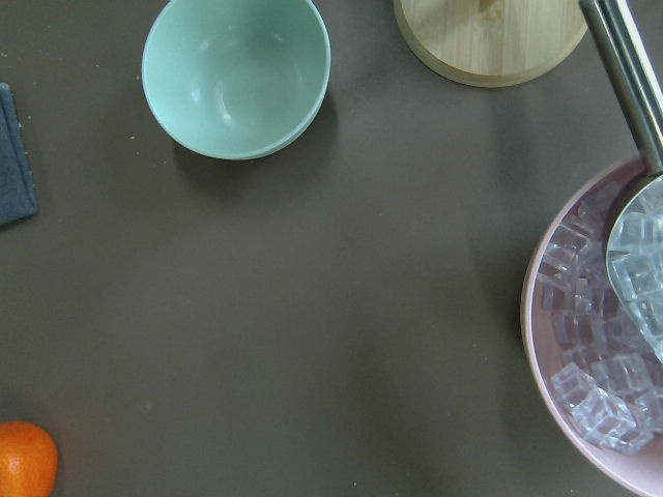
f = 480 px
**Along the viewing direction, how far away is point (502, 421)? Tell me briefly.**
The range from the camera to point (502, 421) is 349 millimetres.

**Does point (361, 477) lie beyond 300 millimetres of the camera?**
yep

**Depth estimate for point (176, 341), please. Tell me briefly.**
In this image, the depth of point (176, 341) is roughly 382 millimetres.

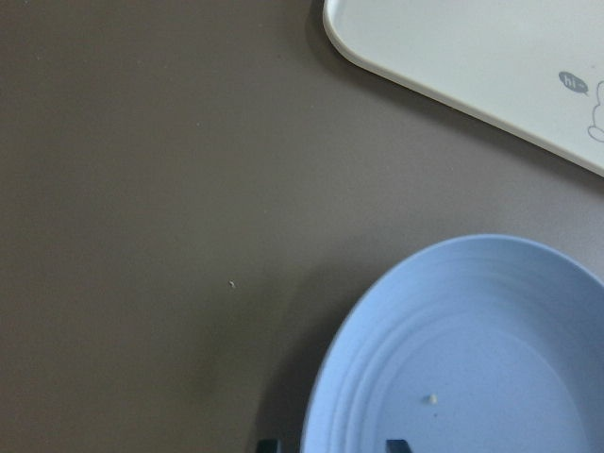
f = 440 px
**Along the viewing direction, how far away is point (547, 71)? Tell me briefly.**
The range from the camera to point (547, 71) is 337 millimetres.

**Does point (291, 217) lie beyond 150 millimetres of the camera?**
yep

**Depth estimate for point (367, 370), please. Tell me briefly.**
In this image, the depth of point (367, 370) is roughly 215 millimetres.

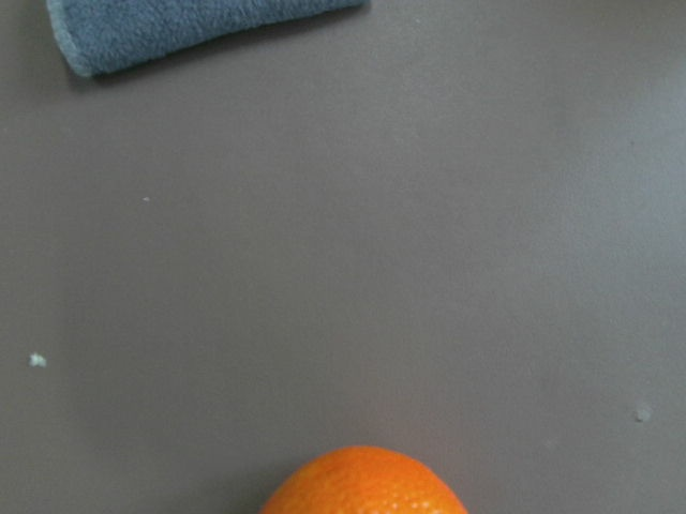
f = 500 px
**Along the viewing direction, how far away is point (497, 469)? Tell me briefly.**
The range from the camera to point (497, 469) is 177 millimetres.

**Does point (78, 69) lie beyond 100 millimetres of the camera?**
yep

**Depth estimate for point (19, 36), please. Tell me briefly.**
In this image, the depth of point (19, 36) is roughly 204 millimetres.

